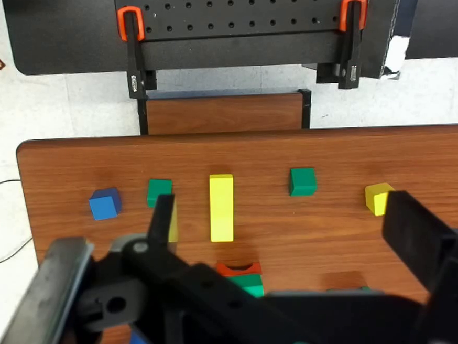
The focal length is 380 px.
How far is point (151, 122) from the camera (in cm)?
107.2
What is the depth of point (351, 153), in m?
0.489
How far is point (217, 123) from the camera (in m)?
1.071
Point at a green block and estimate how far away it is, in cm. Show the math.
Pixel: (302, 174)
Opposite edges: (303, 168), (303, 196)
Size in pixels = 196 − 168 = 28 px
Physical size ≈ 3.6 cm
Distance from the camera = focal length × physical size / size in pixels = 380 × 3.6 / 28 = 48.9 cm
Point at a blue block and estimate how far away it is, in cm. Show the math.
Pixel: (104, 201)
Opposite edges: (90, 206), (120, 200)
Size in pixels = √((120 − 90)² + (206 − 200)²) = 31 px
Physical size ≈ 3.6 cm
Distance from the camera = focal length × physical size / size in pixels = 380 × 3.6 / 31 = 44.1 cm
